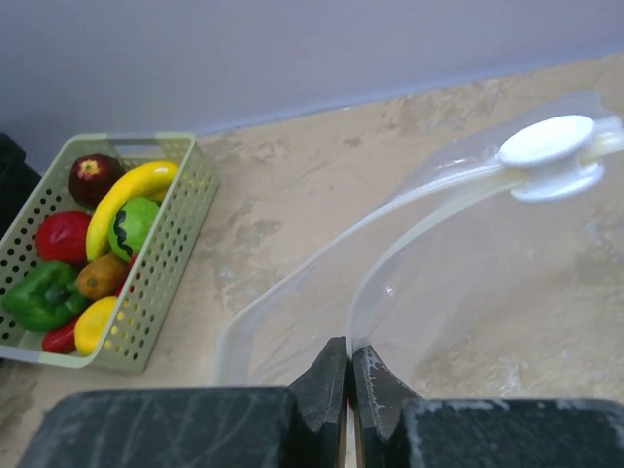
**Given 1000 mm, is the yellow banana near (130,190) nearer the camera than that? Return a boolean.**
True

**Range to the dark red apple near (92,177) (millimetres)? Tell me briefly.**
575 mm or so.

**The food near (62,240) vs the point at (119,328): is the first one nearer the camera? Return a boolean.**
False

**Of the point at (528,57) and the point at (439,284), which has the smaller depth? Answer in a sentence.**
The point at (439,284) is closer.

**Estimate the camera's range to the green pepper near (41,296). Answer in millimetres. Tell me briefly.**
Estimated at 506 mm.

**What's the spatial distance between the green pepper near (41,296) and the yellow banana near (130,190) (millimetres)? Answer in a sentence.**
That's roughly 153 mm.

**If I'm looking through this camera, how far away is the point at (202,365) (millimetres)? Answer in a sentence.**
The point at (202,365) sits about 479 mm away.

